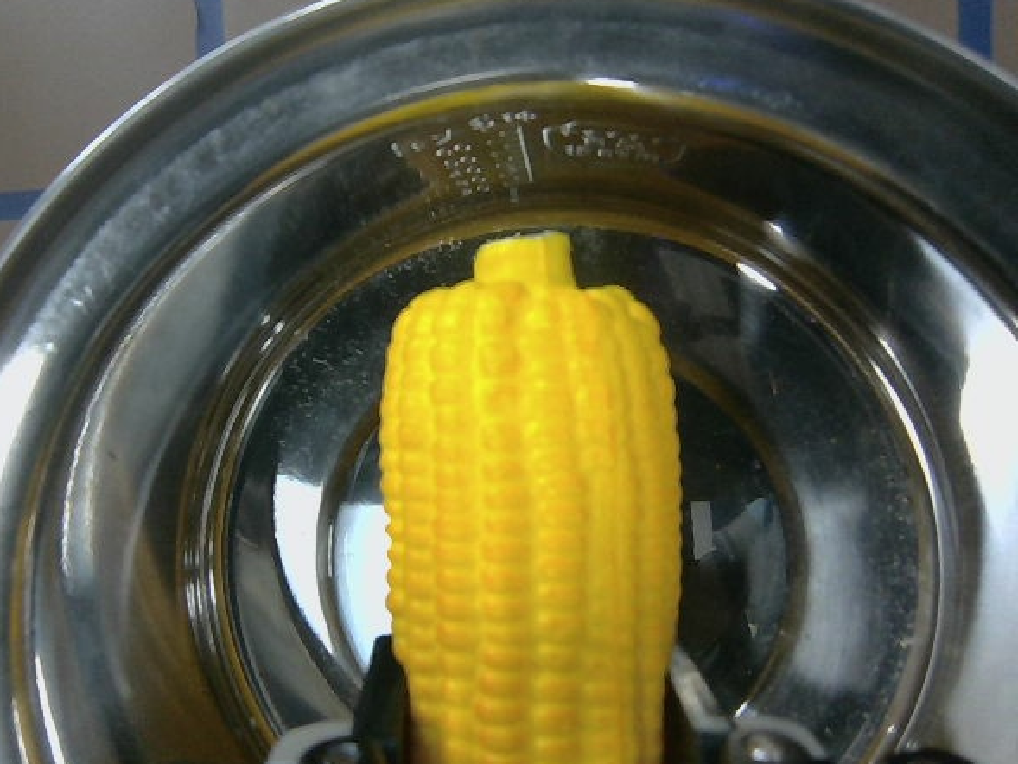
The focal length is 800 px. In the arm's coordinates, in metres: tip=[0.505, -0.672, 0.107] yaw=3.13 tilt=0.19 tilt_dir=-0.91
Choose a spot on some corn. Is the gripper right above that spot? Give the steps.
Corn: at (531, 450)
Where the gripper would land: (528, 680)
Gap right in the picture ≈ 0.003 m
Gap up in the picture ≈ 0.046 m
Picture right, in the arm's axes = (cos(yaw), sin(yaw)) = (cos(3.13), sin(3.13)) = (-1.000, 0.012)
Picture up, in the arm's axes = (-sin(yaw), cos(yaw)) = (-0.012, -1.000)
Move = gap right · picture right + gap up · picture up = 0.003 · (-1.000, 0.012) + 0.046 · (-0.012, -1.000) = (-0.004, -0.046) m
Target = tip + move = (0.505, -0.672) + (-0.004, -0.046) = (0.501, -0.718) m
Length of the move = √((-0.004)² + (-0.046)²) = 0.046 m
Lined up (within 0.02 m)? 0.046 ≥ 0.02, so no
